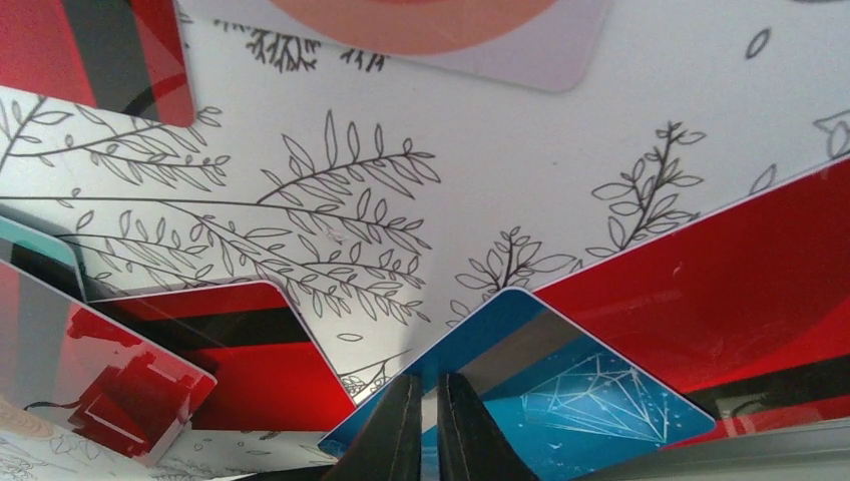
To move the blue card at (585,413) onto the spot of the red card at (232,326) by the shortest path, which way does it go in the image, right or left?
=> left
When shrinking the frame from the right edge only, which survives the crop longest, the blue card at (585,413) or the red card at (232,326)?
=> the red card
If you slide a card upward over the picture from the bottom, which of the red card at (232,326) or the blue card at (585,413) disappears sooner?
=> the blue card
